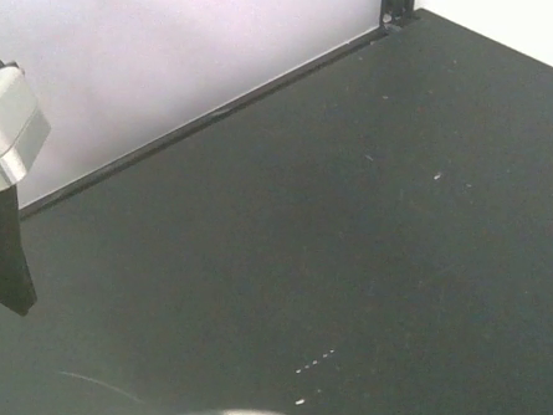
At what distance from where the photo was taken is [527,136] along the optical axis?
0.495 meters

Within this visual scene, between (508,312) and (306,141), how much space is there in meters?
0.226

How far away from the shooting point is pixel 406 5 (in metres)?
0.679

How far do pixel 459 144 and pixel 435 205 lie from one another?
7.8 cm

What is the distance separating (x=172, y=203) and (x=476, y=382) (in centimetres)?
27.0

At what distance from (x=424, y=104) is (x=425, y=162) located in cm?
8.1

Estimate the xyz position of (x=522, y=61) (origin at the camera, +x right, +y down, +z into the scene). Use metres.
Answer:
(0.245, -0.147, 0.570)

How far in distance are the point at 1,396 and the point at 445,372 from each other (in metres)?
0.295

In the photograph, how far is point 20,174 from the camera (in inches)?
5.65

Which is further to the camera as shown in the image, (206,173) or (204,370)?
(206,173)

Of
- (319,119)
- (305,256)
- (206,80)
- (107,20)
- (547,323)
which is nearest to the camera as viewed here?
(547,323)

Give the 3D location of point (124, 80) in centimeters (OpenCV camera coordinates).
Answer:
(-15.3, -12.8, 52.7)

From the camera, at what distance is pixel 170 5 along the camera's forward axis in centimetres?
51.2

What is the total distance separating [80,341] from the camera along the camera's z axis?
0.378 metres

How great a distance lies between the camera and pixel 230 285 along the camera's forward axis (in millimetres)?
405

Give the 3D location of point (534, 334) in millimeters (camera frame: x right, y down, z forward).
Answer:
(165, 82, 368)

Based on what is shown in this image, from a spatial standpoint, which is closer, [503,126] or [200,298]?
[200,298]

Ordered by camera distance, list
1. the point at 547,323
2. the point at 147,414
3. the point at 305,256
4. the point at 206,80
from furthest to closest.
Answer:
the point at 206,80, the point at 305,256, the point at 547,323, the point at 147,414

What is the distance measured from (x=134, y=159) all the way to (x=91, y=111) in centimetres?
7.0

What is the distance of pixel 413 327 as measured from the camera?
14.75 inches

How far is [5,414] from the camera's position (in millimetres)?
342

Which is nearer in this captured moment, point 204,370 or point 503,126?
point 204,370

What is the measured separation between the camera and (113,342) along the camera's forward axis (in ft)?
1.233
